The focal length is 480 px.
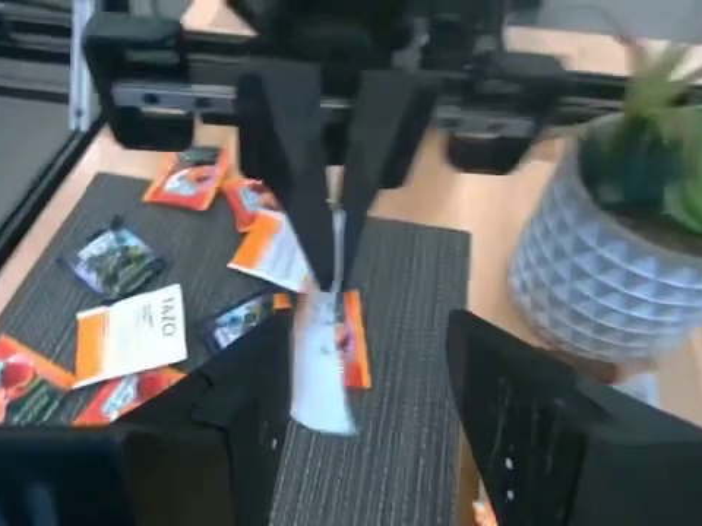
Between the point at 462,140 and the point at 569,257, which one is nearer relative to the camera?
the point at 462,140

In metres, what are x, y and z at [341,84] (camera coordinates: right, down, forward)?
(-0.004, -0.069, 0.182)

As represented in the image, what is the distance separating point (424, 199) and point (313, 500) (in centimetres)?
27.3

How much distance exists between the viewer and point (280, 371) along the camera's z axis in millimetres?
92

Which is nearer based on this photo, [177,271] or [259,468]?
[259,468]

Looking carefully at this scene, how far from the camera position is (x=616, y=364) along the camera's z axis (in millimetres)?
353

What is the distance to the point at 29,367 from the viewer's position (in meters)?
0.320

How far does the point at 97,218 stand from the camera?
0.409 meters

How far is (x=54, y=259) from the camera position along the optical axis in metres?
0.380

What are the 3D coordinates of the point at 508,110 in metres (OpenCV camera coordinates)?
(0.068, -0.066, 0.210)

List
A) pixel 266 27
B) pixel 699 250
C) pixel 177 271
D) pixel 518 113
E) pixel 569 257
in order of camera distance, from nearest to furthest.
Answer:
1. pixel 266 27
2. pixel 518 113
3. pixel 699 250
4. pixel 569 257
5. pixel 177 271

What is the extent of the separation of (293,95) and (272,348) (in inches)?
4.66

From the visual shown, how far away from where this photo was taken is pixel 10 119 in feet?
4.984

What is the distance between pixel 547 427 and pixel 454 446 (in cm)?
26.7

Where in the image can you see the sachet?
(323,344)

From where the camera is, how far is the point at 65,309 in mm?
353

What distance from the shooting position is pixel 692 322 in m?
0.303

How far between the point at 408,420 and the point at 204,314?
0.555ft
